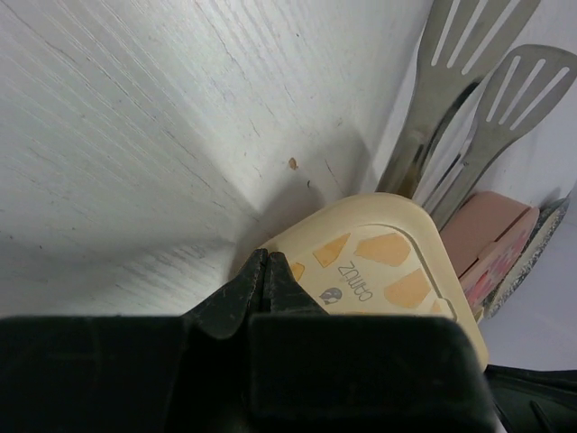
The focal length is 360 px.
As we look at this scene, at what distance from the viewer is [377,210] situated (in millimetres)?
150

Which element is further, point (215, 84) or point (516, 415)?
point (516, 415)

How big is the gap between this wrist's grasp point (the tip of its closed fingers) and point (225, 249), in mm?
19

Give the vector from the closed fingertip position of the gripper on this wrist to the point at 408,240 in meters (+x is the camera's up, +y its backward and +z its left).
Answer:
(0.007, -0.012, -0.063)

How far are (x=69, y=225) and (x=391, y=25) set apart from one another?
14.6 cm

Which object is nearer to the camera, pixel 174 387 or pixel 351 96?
pixel 174 387

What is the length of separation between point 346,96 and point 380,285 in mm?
89

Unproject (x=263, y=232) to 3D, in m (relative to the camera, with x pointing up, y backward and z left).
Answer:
(-0.006, -0.162, 0.008)

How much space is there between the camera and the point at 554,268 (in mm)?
852

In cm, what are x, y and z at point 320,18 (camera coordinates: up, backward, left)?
(7.2, -12.5, -1.4)

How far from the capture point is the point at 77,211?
0.338ft

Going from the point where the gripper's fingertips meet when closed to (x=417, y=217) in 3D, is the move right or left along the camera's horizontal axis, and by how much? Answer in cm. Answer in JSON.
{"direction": "right", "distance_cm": 6.5}

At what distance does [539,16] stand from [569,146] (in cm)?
37.2

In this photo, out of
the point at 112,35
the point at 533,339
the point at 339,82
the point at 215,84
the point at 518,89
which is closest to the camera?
the point at 112,35

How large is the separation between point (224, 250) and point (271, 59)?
3.03 inches

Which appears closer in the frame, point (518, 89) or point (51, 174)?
point (51, 174)

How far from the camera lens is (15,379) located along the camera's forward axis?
31mm

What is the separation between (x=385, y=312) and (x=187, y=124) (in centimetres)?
13.3

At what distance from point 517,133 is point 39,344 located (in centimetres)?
26.0

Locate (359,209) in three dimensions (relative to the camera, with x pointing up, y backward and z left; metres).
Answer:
(0.004, -0.150, -0.033)

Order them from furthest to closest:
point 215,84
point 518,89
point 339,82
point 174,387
point 518,89 > point 339,82 > point 215,84 > point 174,387

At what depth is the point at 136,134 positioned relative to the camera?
10.3cm

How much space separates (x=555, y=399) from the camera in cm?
22.0

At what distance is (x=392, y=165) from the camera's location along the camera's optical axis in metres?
0.179

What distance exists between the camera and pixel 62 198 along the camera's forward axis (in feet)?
0.324

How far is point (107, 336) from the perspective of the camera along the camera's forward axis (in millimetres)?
33

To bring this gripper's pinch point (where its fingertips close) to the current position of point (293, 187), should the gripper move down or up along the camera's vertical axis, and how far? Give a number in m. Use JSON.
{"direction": "up", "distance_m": 0.032}
